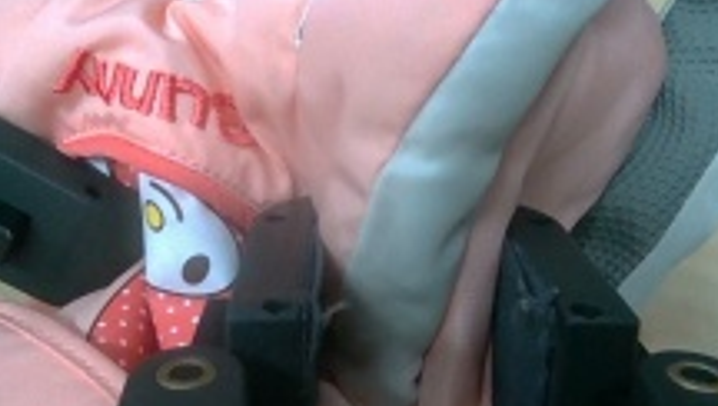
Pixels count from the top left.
How far off is the point at (221, 134) from whoever took this picture?
90 millimetres
At what distance from the camera does the point at (433, 307) appear?
89 millimetres
closer to camera: the point at (699, 21) or the point at (154, 188)?
the point at (154, 188)
Check whether the distance from the camera to the point at (556, 377) exceeds 100 millimetres.
no
